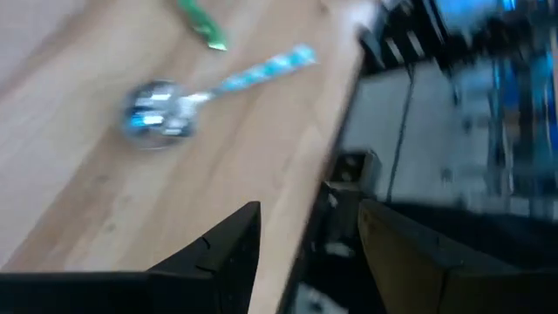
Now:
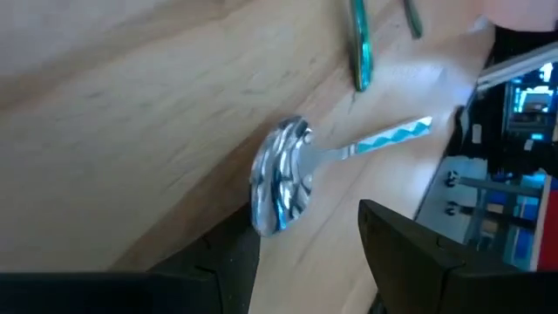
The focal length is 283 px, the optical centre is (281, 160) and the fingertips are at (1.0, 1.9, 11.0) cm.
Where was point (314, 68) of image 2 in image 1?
[164, 46]
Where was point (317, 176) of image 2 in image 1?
[198, 118]
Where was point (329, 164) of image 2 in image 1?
[204, 106]
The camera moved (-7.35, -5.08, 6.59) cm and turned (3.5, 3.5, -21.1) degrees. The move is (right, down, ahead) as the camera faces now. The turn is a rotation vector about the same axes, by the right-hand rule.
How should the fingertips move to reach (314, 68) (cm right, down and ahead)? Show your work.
Same point in image 1: (164, 46)
Lens distortion: small
Without the rotation = (164, 46) rotated by (-3.5, -3.5, 21.1) degrees = (193, 26)
Shift in x = 193 − 314 = -121 px
Pixels from centre = 193 − 281 = -88 px
Depth = (focal length × move right − pixels from centre × move ahead) / shift = (283 × (-7.35) − (-88) × 6.59) / (-121) = (-2080.05 − (-579.92)) / (-121) = -1500.13 / (-121) = 12.4 cm
Right of the camera = (x − centre x) × depth / focal length = (314 − 281) × 12.4 / 283 = 1.4 cm
Down from the camera = (y − centre y) × depth / focal length = (68 − 160) × 12.4 / 283 = -4.0 cm
From the fingertips = (right, down, depth) − fingertips = (1.4, -4.0, 12.4) − (1.0, 1.9, 11.0) = (0.4, -5.9, 1.4) cm
Between the fingers? no
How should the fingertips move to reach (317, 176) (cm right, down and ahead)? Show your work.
Same point in image 1: (198, 118)
Lens distortion: small
Without the rotation = (198, 118) rotated by (-3.5, -3.5, 21.1) degrees = (198, 104)
Shift in x = 198 − 317 = -119 px
Pixels from centre = 198 − 281 = -83 px
Depth = (focal length × move right − pixels from centre × move ahead) / shift = (283 × (-7.35) − (-83) × 6.59) / (-119) = (-2080.05 − (-546.97)) / (-119) = -1533.08 / (-119) = 12.9 cm
Right of the camera = (x − centre x) × depth / focal length = (317 − 281) × 12.9 / 283 = 1.6 cm
Down from the camera = (y − centre y) × depth / focal length = (176 − 160) × 12.9 / 283 = 0.7 cm
From the fingertips = (right, down, depth) − fingertips = (1.6, 0.7, 12.9) − (1.0, 1.9, 11.0) = (0.6, -1.2, 1.9) cm
Between the fingers? no
